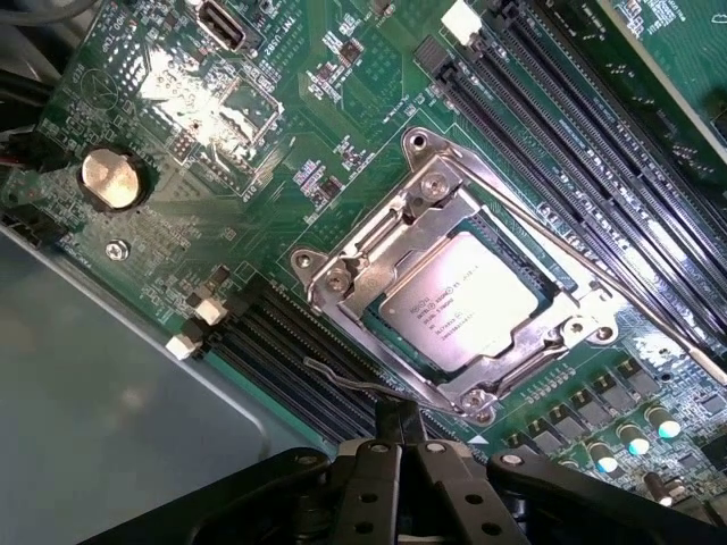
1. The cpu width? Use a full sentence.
The true width of the cpu is 4.3 cm.
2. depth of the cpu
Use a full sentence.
The depth of the cpu is 15.2 cm.
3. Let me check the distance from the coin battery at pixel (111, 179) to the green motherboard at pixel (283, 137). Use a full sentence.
Measured point to point, the coin battery and the green motherboard are 6.1 cm apart.
